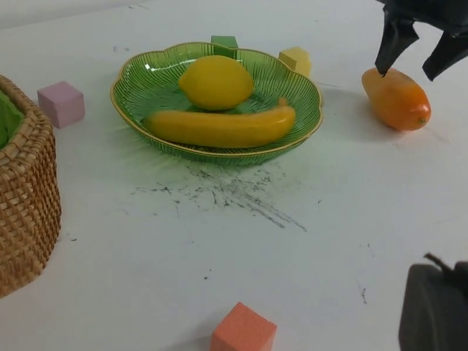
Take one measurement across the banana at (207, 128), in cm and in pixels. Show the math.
Real size ≈ 15.9 cm
Endpoints: (153, 134), (295, 119)
Size in the image = √((295 − 153)² + (134 − 119)²) = 143 px
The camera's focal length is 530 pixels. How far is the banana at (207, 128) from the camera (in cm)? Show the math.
Distance from the camera = focal length × real size / size in the image = 530 × 15.9 / 143 = 58.9 cm
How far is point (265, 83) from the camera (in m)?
0.689
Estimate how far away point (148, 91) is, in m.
0.675
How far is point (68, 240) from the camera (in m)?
0.482
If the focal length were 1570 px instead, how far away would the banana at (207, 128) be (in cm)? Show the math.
Distance from the camera = focal length × real size / size in the image = 1570 × 15.9 / 143 = 174.6 cm
